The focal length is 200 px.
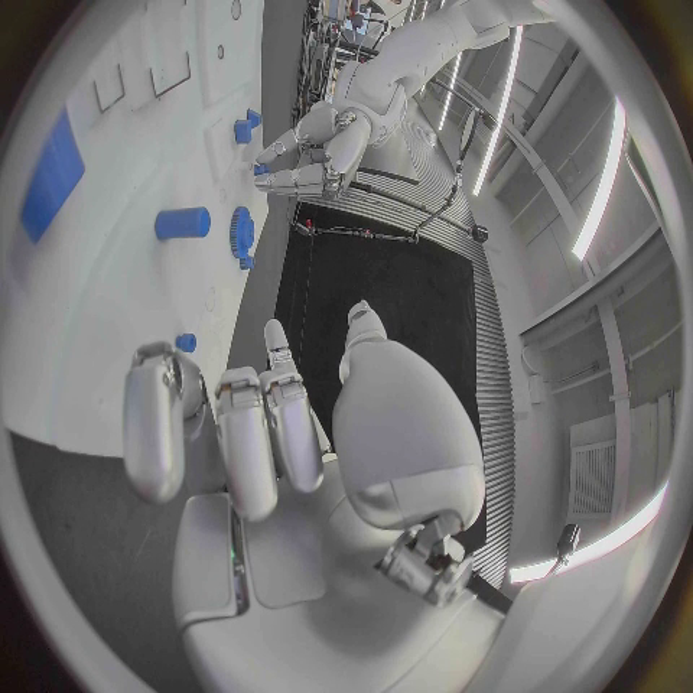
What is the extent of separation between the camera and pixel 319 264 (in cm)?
114.4

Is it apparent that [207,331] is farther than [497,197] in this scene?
No

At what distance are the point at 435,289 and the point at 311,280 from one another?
2.822ft

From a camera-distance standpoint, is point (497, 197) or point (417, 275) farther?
point (497, 197)

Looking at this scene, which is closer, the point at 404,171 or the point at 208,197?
the point at 208,197

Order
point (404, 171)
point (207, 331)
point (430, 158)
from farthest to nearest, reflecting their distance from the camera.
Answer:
point (430, 158)
point (404, 171)
point (207, 331)

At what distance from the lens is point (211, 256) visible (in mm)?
185

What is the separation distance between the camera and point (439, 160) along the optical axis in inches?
77.64

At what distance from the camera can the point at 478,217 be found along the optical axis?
187.9 centimetres

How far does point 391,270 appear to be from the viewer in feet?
4.018

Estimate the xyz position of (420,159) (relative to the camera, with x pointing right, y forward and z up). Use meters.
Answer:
(1.001, 1.876, 1.853)

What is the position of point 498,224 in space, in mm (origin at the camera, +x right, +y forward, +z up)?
(2208, 1977, 1355)

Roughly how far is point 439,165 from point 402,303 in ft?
6.730

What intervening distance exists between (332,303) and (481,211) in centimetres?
240.8

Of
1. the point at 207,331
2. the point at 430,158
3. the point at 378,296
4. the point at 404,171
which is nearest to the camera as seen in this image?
the point at 207,331

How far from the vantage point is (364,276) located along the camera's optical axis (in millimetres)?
1183

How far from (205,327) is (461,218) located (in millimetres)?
2436

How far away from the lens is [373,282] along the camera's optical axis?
1186 millimetres

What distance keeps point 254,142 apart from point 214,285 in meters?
0.192

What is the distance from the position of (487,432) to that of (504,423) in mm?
265

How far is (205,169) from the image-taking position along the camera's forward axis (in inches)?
5.26

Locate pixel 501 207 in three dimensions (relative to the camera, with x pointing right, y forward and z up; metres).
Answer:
(2.540, 2.136, 1.750)

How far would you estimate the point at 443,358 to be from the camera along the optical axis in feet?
3.914
